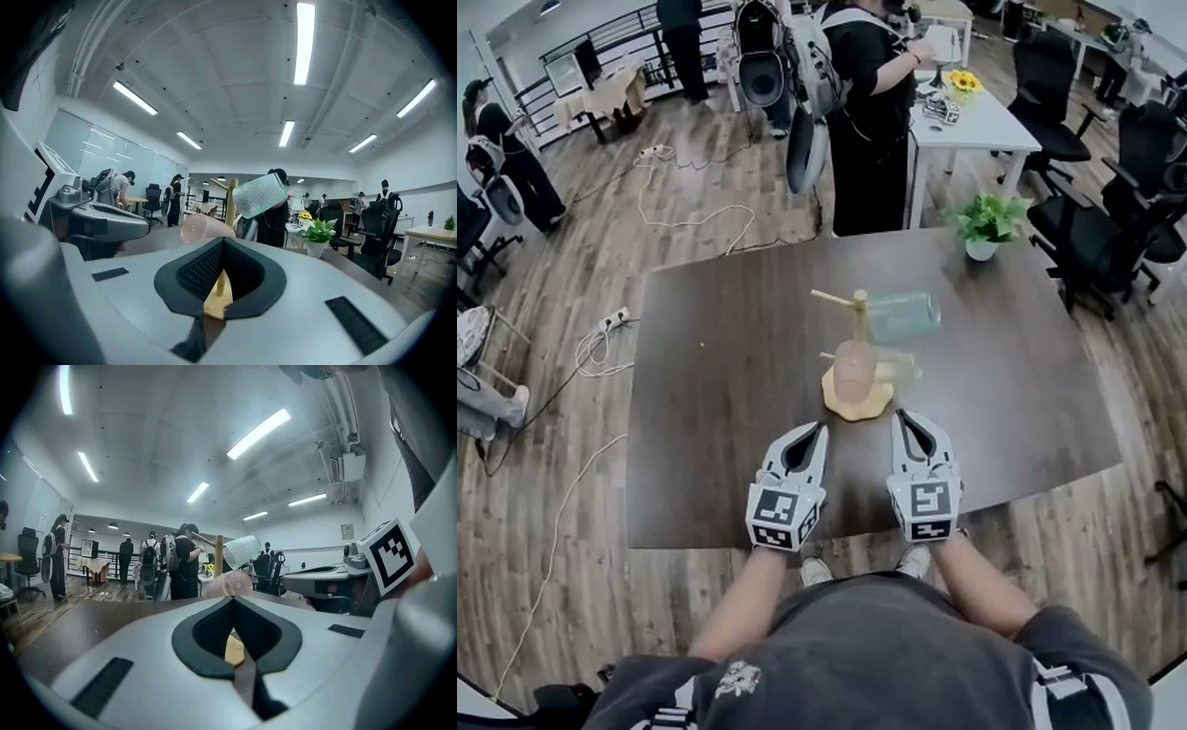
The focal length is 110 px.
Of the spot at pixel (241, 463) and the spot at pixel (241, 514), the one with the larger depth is the spot at pixel (241, 514).
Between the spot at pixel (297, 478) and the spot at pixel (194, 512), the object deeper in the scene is the spot at pixel (194, 512).
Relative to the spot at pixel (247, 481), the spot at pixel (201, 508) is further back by 1.8m.
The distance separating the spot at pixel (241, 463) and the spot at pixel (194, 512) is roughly 3.0m.
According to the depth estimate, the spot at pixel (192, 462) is 2.5m from the camera.
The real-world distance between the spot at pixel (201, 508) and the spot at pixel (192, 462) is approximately 2.5m.
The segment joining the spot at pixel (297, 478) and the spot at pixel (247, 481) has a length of 1.6m.
